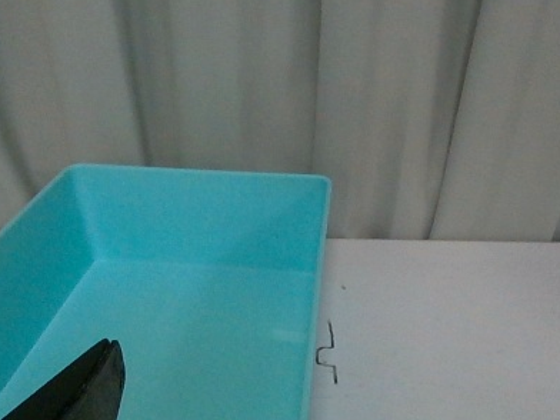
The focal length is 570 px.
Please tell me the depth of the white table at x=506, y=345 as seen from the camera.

46.7 centimetres or so.

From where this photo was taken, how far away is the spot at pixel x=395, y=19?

Looks like 46.9 centimetres.

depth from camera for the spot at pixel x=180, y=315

Around 49.0 centimetres.

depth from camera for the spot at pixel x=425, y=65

It's roughly 48.8 centimetres from the lens.

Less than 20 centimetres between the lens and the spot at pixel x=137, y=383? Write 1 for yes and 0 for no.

0

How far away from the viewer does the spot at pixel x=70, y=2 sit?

Its depth is about 46.9 centimetres.

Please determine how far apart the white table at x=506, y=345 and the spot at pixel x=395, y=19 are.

Roughly 28.5 centimetres in a straight line.

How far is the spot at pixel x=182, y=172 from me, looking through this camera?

Close to 50.7 centimetres.

